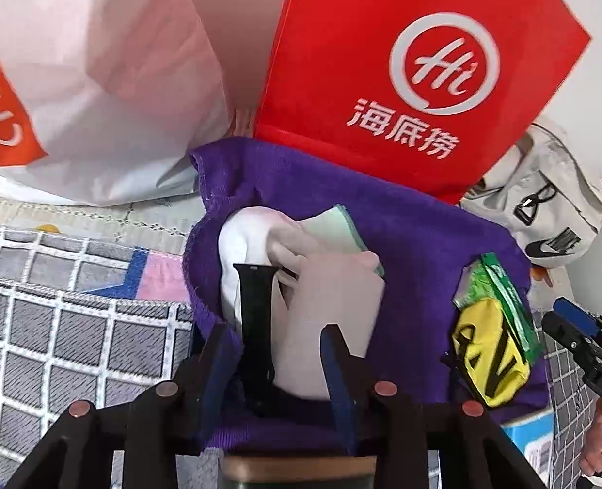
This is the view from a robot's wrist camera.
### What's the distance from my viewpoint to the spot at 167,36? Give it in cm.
11.5 centimetres

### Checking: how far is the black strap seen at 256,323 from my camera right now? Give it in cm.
15.6 centimetres

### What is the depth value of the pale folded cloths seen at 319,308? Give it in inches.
6.2 inches

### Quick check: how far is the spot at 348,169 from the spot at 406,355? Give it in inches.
6.3 inches

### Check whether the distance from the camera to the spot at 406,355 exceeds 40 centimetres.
no

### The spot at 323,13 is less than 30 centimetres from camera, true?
yes

